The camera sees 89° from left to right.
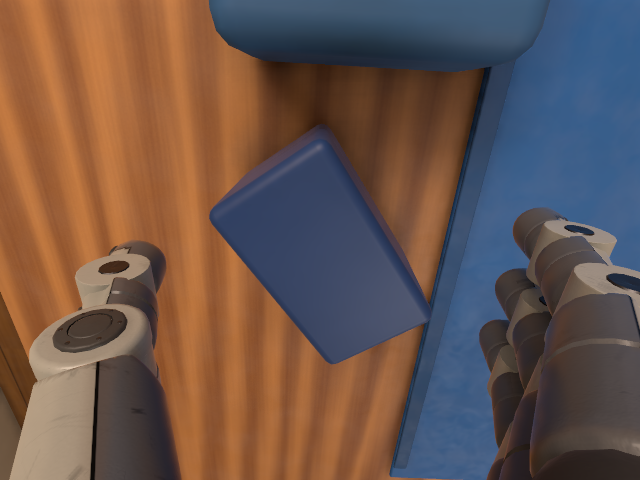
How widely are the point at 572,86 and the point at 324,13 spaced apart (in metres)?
0.22

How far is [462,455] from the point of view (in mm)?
444

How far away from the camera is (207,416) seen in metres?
0.43

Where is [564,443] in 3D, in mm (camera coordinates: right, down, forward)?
(35, 30, 47)

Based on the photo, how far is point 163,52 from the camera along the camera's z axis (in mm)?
259

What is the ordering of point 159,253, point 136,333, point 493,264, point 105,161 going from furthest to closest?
point 493,264, point 105,161, point 159,253, point 136,333

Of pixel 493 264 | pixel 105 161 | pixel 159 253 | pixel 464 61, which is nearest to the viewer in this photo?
pixel 159 253

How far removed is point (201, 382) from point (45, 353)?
14.39 inches

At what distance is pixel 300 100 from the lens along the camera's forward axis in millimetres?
271

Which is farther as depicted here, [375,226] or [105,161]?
[105,161]

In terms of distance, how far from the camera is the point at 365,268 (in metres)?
0.21

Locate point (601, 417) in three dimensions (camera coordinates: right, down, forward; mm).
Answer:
(40, 25, 46)

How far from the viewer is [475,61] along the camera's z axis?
18.2 cm

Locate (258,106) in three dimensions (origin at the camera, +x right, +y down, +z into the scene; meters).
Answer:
(-0.052, -0.113, 0.274)

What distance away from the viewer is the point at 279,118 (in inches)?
10.92

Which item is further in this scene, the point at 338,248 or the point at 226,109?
the point at 226,109

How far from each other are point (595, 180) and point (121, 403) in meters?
0.37

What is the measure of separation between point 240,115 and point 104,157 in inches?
5.21

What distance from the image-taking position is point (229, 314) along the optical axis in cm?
36.4

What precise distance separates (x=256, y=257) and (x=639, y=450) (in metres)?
0.19

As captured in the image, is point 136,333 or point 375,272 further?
point 375,272

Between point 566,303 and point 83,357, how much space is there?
0.404 ft

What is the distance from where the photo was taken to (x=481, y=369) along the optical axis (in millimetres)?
379
